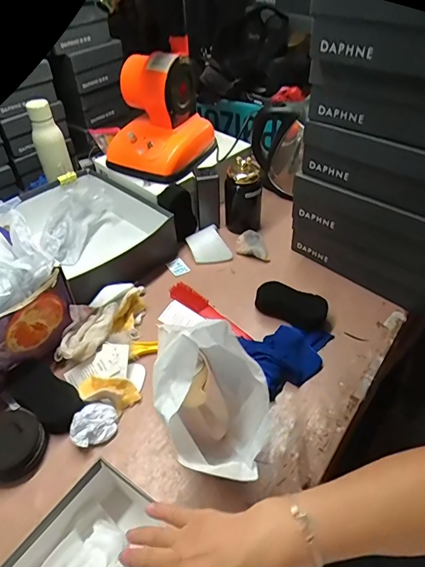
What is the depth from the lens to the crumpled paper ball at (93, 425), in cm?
60.6
